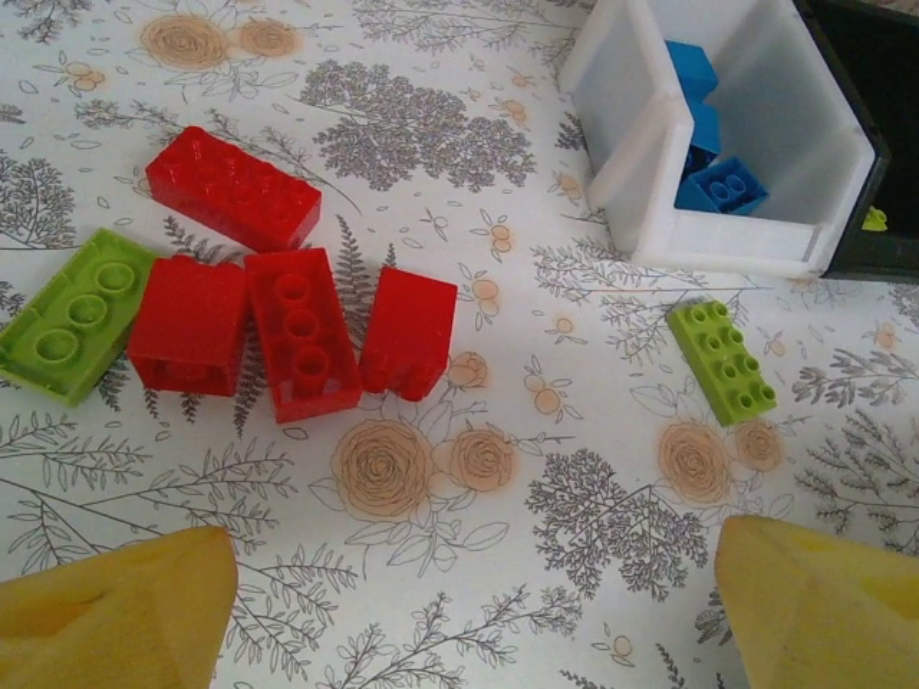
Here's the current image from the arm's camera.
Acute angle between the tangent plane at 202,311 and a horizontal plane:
0°
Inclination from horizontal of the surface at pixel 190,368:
86°
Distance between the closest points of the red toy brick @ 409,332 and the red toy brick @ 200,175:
1.6 in
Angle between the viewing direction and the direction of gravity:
31°
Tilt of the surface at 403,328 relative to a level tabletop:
1°
